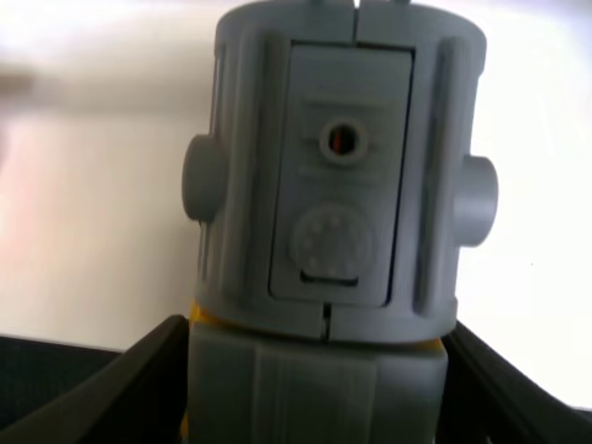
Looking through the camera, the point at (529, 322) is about 4.8 inches away.
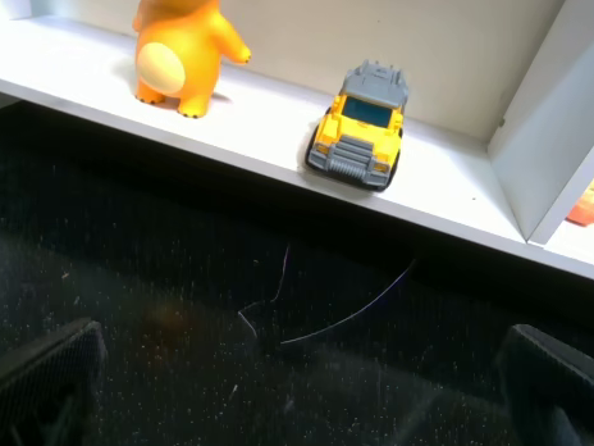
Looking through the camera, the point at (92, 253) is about 12.4 inches away.
